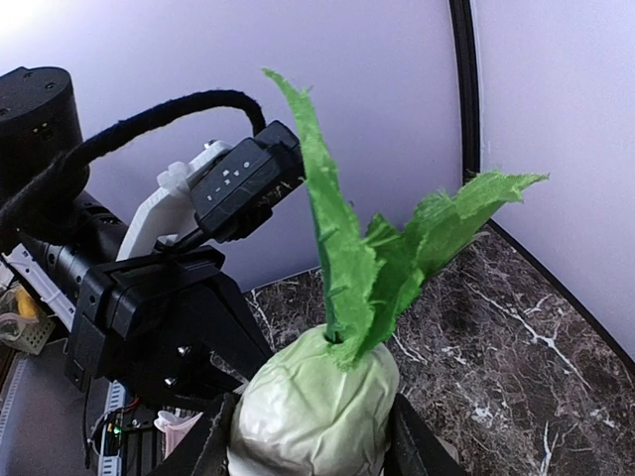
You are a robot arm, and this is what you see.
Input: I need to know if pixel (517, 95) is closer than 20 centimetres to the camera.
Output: No.
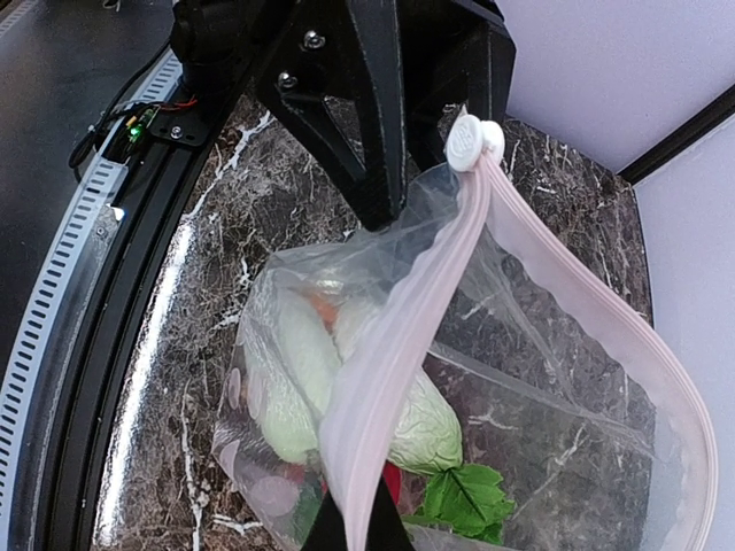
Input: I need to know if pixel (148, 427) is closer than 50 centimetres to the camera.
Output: Yes.
